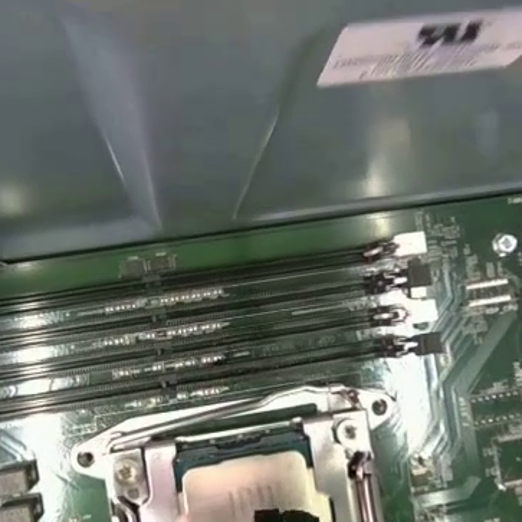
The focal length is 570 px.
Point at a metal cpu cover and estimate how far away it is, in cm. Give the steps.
Pixel: (187, 475)
Endpoints: (107, 490), (377, 488)
Size in the image = √((377 − 107)² + (490 − 488)²) = 270 px
Real size ≈ 8.4 cm
Depth = focal length × real size / size in the image = 570 × 8.4 / 270 = 17.7 cm
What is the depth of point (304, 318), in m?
0.182
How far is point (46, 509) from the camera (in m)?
0.174
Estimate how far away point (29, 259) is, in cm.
17.6
